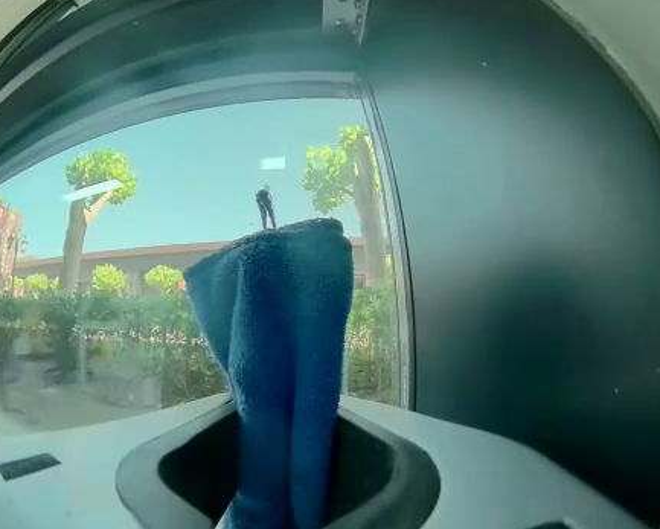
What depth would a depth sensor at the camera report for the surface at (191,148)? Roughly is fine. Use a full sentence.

The distance between the camera and the surface at (191,148) comes out to 181 mm.

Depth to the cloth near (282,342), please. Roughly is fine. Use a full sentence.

The cloth near (282,342) appears at a camera distance of 75 mm.

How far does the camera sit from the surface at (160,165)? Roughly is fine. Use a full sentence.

Along the camera's viewing axis, the surface at (160,165) is 175 mm out.

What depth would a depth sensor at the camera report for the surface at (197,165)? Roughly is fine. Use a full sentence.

The surface at (197,165) lies at roughly 179 mm from the camera.

